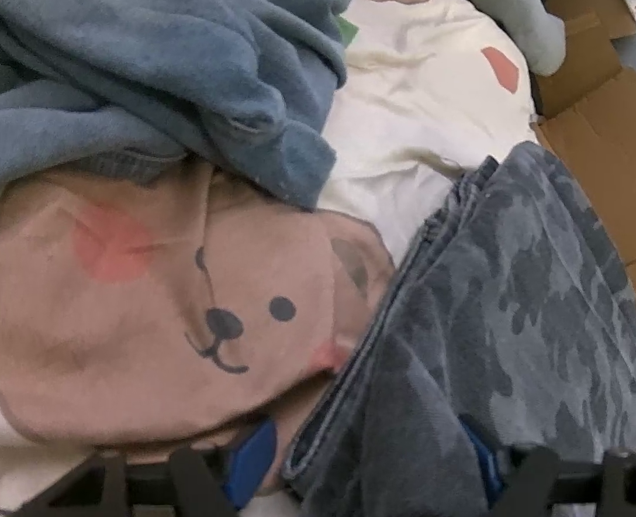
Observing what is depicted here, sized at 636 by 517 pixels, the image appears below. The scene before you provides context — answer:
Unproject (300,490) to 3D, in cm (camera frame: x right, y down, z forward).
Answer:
(-0.7, 7.5, 12.6)

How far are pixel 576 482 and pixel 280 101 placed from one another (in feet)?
0.526

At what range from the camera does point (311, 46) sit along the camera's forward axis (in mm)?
214

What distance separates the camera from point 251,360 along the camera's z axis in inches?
5.96

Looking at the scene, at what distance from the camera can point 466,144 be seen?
0.362 metres

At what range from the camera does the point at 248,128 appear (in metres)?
0.153

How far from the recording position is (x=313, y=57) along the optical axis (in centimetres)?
21.6

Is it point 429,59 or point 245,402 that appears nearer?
point 245,402

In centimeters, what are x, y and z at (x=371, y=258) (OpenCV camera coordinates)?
(2.8, 0.0, 22.2)

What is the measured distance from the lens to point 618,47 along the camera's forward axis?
1.803ft

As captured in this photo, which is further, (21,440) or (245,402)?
(245,402)

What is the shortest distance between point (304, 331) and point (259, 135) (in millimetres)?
78

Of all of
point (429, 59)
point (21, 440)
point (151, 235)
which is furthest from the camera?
point (429, 59)

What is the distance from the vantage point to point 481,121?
0.410m

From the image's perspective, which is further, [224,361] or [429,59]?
[429,59]

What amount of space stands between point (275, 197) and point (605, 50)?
0.699 metres

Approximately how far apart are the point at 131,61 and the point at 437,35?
36.2cm

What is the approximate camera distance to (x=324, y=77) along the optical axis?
22.0cm

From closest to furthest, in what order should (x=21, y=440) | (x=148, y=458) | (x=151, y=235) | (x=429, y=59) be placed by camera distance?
(x=21, y=440) → (x=148, y=458) → (x=151, y=235) → (x=429, y=59)

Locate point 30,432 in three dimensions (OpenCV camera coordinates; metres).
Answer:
(-0.078, 0.042, 0.088)

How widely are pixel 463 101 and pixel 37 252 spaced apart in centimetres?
39.6

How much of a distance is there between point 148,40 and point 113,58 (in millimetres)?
15

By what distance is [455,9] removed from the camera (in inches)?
16.94
